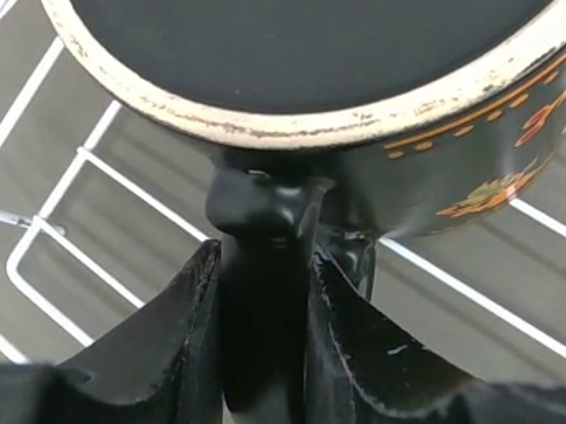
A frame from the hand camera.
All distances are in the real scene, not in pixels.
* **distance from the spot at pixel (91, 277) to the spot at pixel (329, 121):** 17 cm
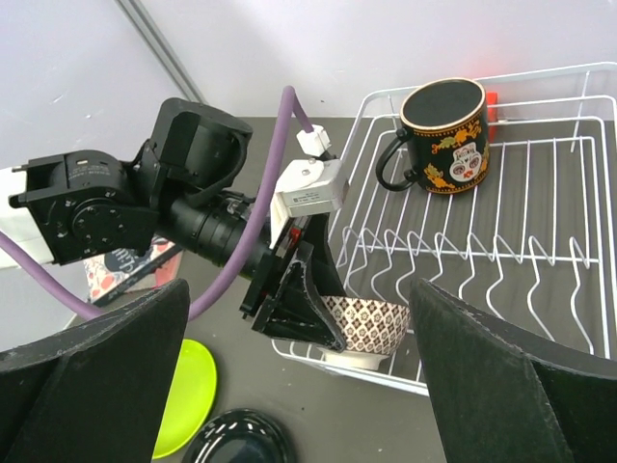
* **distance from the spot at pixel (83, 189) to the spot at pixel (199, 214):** 8 cm
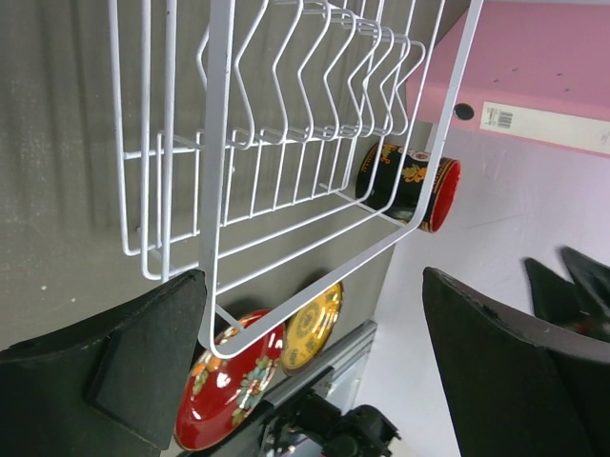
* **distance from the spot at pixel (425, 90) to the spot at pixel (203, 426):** 51 cm
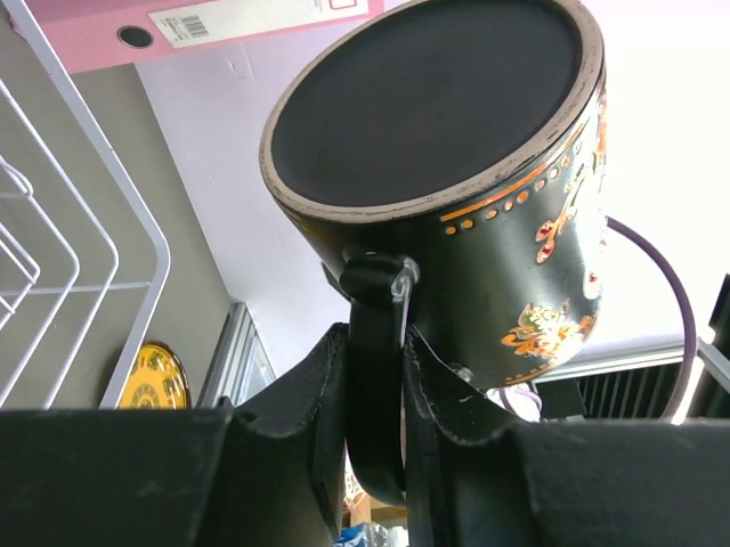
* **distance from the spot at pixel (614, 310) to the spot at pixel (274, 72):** 77 cm
